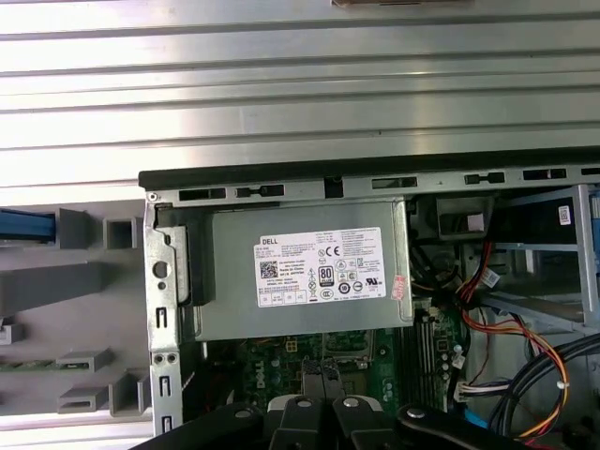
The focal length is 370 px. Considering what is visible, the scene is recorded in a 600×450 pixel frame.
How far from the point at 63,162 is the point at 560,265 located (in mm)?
519

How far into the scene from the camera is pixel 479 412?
33.3cm

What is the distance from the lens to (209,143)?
1.255 ft

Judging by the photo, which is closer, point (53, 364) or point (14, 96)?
point (53, 364)

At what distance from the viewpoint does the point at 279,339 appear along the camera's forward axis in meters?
0.355

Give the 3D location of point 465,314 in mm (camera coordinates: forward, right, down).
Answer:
(330, 148, 76)

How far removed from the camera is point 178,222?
0.210 meters

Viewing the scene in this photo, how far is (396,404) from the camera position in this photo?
35.7 cm

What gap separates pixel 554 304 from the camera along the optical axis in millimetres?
274

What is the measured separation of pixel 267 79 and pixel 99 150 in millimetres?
189

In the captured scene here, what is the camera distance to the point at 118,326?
368 mm

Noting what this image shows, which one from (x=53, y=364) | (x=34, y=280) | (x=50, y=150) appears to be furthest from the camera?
(x=50, y=150)

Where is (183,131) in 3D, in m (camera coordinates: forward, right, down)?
(0.382, -0.121, -0.101)

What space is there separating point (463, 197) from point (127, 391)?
1.103 ft

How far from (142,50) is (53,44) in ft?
0.301

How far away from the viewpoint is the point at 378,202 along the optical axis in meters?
0.223

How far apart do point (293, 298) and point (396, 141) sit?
237 mm

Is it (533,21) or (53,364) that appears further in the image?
(533,21)

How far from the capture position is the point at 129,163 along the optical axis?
0.380 meters

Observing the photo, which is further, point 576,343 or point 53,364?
point 53,364

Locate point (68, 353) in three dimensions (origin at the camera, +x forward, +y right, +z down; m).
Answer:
(0.362, -0.228, 0.123)

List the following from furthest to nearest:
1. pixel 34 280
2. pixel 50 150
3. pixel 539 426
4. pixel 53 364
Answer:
pixel 50 150 > pixel 53 364 > pixel 539 426 > pixel 34 280

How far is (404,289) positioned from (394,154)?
202 mm
